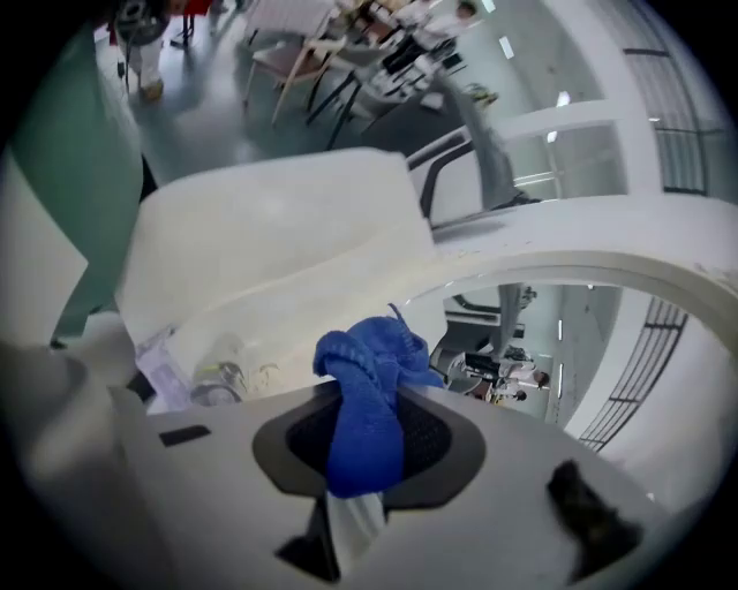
### Does the bunched blue cloth at column 370, row 387 sit beyond the 4cm mark from the camera? Write 1 for yes and 0 for no.
1

### Compare the depth of pixel column 439, row 296 and pixel column 438, row 141. Which is farther?
pixel column 438, row 141

### Can you tell how far pixel column 307, row 420 is from the camera?
6.4cm

### Has pixel column 268, row 198 got more than 16cm of space between it and the camera? Write 1 for yes and 0 for no.
1

### Need to know the nearer one: pixel column 281, row 398 or pixel column 444, row 182.
pixel column 281, row 398

### Find the real distance, not the image one, between the bunched blue cloth at column 370, row 387 and pixel column 225, row 348.
28.4cm

### 40cm: is pixel column 225, row 348 farther than that from the camera? Write 1 for yes and 0 for no.
0

### From pixel column 268, row 198, how far is pixel column 444, row 182?
73.1cm

